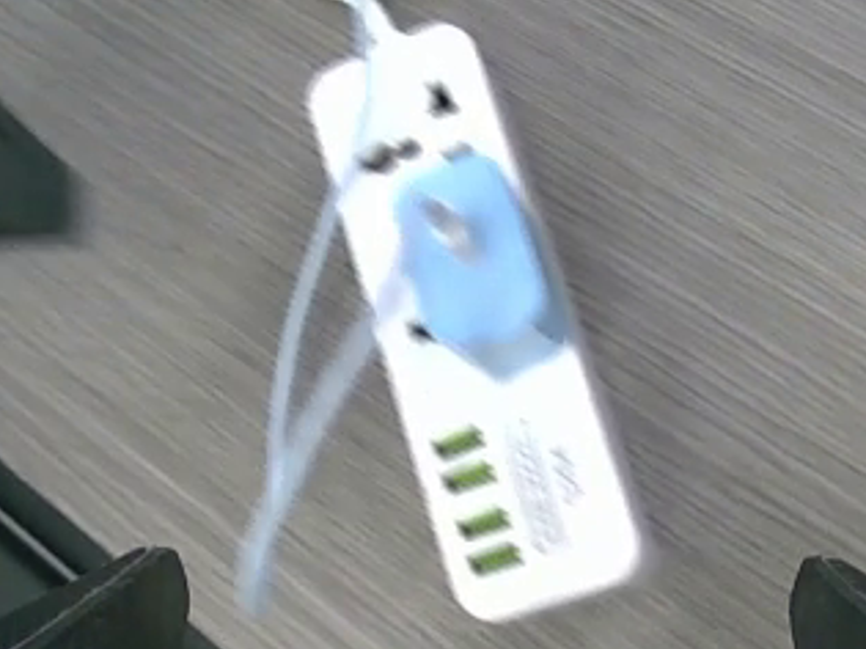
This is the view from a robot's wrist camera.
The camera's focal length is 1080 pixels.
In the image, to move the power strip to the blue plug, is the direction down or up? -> up
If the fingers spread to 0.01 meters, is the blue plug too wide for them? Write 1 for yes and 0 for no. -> 1
